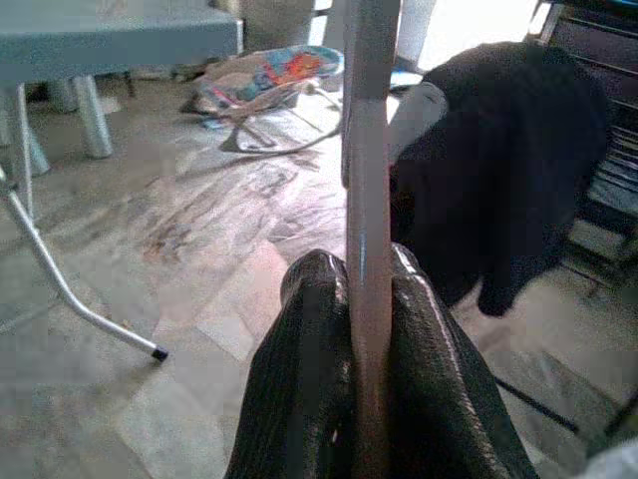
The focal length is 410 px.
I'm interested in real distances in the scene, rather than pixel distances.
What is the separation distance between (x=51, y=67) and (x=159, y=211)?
0.993 m

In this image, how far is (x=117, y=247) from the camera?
1.137 metres

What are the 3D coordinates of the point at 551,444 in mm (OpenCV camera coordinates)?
(510, 463, 892)

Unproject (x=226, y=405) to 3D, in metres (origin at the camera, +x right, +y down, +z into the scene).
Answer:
(-0.198, 0.362, 0.854)

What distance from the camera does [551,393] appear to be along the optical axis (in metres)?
1.005

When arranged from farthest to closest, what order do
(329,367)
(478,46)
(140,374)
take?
(140,374) > (478,46) > (329,367)

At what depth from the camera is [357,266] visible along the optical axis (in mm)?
68

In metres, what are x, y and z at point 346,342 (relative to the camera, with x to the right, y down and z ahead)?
(0.004, 0.017, 0.063)

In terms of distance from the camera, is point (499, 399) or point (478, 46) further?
point (478, 46)

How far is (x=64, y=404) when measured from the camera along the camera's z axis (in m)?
0.814

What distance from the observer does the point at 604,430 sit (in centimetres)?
92.8

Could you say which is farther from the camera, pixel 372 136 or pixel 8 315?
pixel 8 315

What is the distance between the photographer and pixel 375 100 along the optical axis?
0.077m

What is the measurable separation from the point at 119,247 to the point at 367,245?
3.984 feet

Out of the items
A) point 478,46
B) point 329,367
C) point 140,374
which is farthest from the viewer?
point 140,374

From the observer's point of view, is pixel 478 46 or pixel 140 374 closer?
pixel 478 46

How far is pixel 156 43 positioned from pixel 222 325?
2.392 feet

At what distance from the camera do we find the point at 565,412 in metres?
0.967

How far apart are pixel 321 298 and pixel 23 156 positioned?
80.7cm

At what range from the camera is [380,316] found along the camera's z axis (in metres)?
0.065

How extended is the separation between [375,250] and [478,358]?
23mm

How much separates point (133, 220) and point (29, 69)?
3.194 ft

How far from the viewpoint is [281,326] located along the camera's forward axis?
65 millimetres
